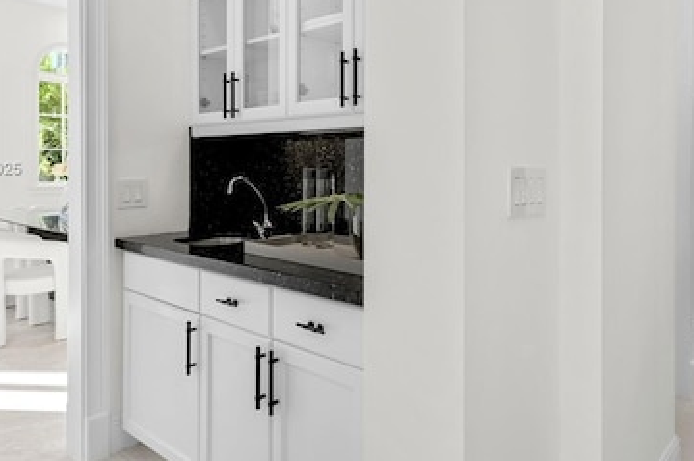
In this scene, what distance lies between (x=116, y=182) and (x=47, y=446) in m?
1.13

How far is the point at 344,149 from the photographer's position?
246 cm

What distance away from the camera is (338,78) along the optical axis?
6.76 ft

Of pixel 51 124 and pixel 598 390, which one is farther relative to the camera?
pixel 51 124

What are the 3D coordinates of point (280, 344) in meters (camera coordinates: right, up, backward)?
(-0.18, -0.31, -1.72)

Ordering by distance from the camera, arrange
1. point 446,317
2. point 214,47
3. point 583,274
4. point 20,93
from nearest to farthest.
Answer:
point 446,317
point 583,274
point 214,47
point 20,93

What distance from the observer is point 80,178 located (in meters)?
2.36

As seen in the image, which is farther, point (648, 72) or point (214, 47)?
point (214, 47)

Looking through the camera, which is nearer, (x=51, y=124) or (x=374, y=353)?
(x=374, y=353)

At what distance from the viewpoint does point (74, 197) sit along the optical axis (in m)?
2.40

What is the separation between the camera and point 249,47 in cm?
237

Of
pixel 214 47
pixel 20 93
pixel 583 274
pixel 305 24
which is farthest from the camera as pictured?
pixel 20 93

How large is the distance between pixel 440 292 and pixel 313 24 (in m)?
1.29

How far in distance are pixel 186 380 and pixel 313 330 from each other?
75cm

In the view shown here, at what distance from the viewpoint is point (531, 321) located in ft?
4.62

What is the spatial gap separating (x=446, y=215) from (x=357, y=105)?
0.93 metres

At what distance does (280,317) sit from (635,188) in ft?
3.59

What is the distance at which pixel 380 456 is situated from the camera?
52.7 inches

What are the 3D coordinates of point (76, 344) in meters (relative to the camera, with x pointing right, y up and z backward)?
(-1.05, -0.43, -2.45)

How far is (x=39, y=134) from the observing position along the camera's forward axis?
23.9 ft

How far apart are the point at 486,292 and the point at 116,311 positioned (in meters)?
1.76

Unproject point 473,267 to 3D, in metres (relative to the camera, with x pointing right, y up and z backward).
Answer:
(0.25, -0.07, -1.16)

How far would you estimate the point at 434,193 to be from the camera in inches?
45.8
